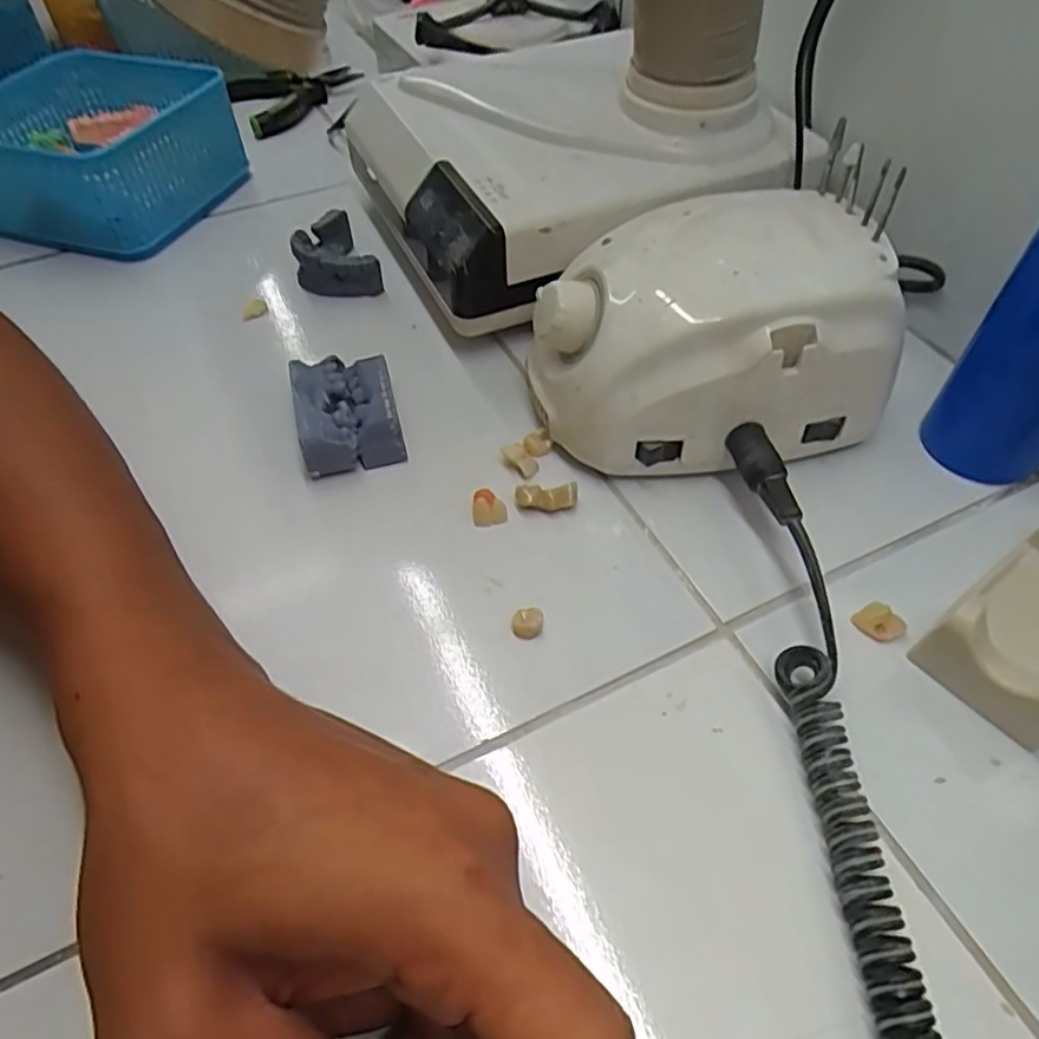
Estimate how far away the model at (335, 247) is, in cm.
40.3
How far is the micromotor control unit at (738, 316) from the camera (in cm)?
29.7
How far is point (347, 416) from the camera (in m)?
0.300
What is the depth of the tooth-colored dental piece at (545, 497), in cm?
29.4
